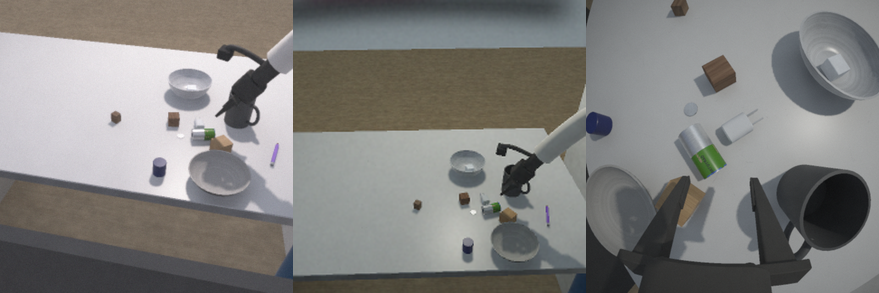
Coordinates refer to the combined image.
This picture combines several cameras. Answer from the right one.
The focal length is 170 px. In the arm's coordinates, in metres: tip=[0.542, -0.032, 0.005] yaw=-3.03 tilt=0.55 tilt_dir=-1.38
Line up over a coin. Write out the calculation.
Coin: pixel (690, 109)
Spot straight below the gripper: (727, 170)
Offset right in the picture ≈ -0.052 m
Offset up in the picture ≈ 0.080 m
Picture right, in the arm's axes = (cos(yaw), sin(yaw)) = (cos(-3.03), sin(-3.03)) = (-0.994, -0.111)
Picture up, in the arm's axes = (-sin(yaw), cos(yaw)) = (0.111, -0.994)
Move = offset right × picture right + offset up × picture up = -0.052 × (-0.994, -0.111) + 0.080 × (0.111, -0.994) = (0.061, -0.074) m
Target = tip + move = (0.542, -0.032) + (0.061, -0.074) = (0.603, -0.106) m
Distance to move = √(0.061² + (-0.074)²) = 0.096 m
Lined up already (within 0.02 m)? 0.096 ≥ 0.02, so no
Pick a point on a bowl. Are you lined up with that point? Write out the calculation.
Bowl: pixel (617, 207)
Spot straight below the gripper: (727, 170)
Offset right in the picture ≈ -0.178 m
Offset up in the picture ≈ -0.070 m
Picture right, in the arm's axes = (cos(yaw), sin(yaw)) = (cos(-3.03), sin(-3.03)) = (-0.994, -0.111)
Picture up, in the arm's axes = (-sin(yaw), cos(yaw)) = (0.111, -0.994)
Move = offset right × picture right + offset up × picture up = -0.178 × (-0.994, -0.111) + (-0.070) × (0.111, -0.994) = (0.169, 0.089) m
Target = tip + move = (0.542, -0.032) + (0.169, 0.089) = (0.711, 0.057) m
Distance to move = √(0.169² + 0.089²) = 0.191 m
Lined up (within 0.02 m)? 0.191 ≥ 0.02, so no
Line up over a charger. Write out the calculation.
Charger: pixel (738, 126)
Spot straight below the gripper: (727, 170)
Offset right in the picture ≈ 0.014 m
Offset up in the picture ≈ 0.054 m
Picture right, in the arm's axes = (cos(yaw), sin(yaw)) = (cos(-3.03), sin(-3.03)) = (-0.994, -0.111)
Picture up, in the arm's axes = (-sin(yaw), cos(yaw)) = (0.111, -0.994)
Move = offset right × picture right + offset up × picture up = 0.014 × (-0.994, -0.111) + 0.054 × (0.111, -0.994) = (-0.008, -0.055) m
Target = tip + move = (0.542, -0.032) + (-0.008, -0.055) = (0.534, -0.087) m
Distance to move = √((-0.008)² + (-0.055)²) = 0.056 m
Lined up already (within 0.02 m)? 0.056 ≥ 0.02, so no
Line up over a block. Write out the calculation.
Block: pixel (719, 73)
Spot straight below the gripper: (727, 170)
Offset right in the picture ≈ -0.010 m
Offset up in the picture ≈ 0.118 m
Picture right, in the arm's axes = (cos(yaw), sin(yaw)) = (cos(-3.03), sin(-3.03)) = (-0.994, -0.111)
Picture up, in the arm's axes = (-sin(yaw), cos(yaw)) = (0.111, -0.994)
Move = offset right × picture right + offset up × picture up = -0.010 × (-0.994, -0.111) + 0.118 × (0.111, -0.994) = (0.023, -0.116) m
Target = tip + move = (0.542, -0.032) + (0.023, -0.116) = (0.565, -0.148) m
Distance to move = √(0.023² + (-0.116)²) = 0.118 m
Lined up already (within 0.02 m)? 0.118 ≥ 0.02, so no
